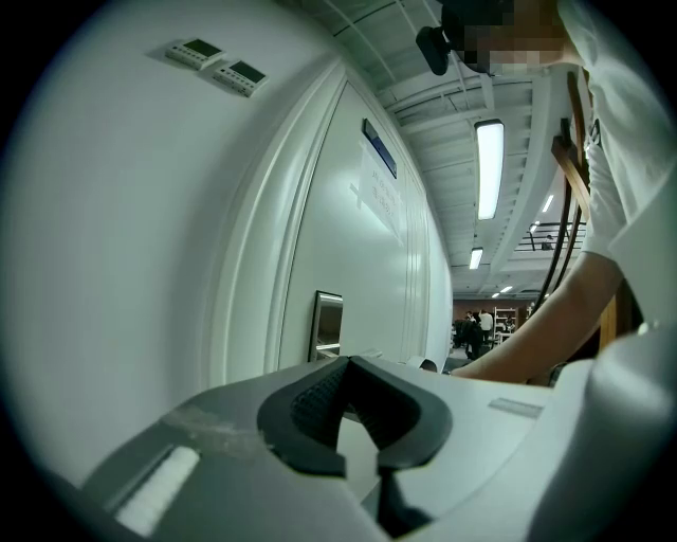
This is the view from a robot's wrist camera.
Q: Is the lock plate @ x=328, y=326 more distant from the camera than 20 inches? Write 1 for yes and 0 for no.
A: 0
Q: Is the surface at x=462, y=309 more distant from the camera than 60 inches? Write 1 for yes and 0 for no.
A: 1
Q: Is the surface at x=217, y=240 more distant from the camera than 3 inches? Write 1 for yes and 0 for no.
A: 1
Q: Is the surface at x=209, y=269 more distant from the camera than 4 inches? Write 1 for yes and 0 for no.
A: 1
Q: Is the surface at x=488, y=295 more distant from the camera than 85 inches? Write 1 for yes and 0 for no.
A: 1
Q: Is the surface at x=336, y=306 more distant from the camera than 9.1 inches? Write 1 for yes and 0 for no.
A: 1
